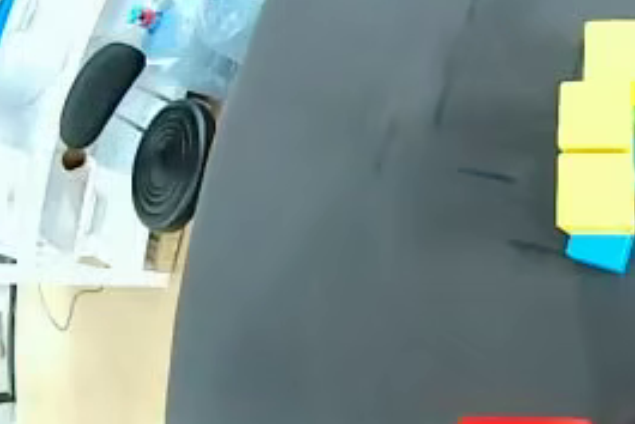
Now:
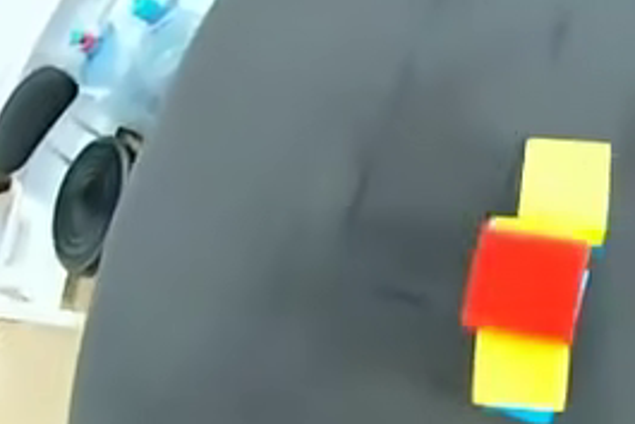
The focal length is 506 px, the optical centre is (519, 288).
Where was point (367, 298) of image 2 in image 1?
[457, 180]
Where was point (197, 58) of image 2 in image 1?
[276, 3]
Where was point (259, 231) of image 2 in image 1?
[355, 137]
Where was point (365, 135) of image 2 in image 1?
[443, 46]
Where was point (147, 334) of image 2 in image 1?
[251, 243]
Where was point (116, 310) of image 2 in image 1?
[219, 228]
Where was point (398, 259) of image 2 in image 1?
[483, 145]
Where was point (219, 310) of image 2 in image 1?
[321, 209]
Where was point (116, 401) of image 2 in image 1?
[221, 309]
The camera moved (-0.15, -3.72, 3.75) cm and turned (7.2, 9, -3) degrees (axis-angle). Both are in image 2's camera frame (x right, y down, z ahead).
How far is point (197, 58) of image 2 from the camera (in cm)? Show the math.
Match in image 1: (276, 3)
Lens distortion: too large to triangulate
Estimated depth ≈ 31.3 cm
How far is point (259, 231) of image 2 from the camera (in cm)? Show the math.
Match in image 1: (355, 137)
Lens distortion: too large to triangulate
Estimated depth ≈ 28.0 cm
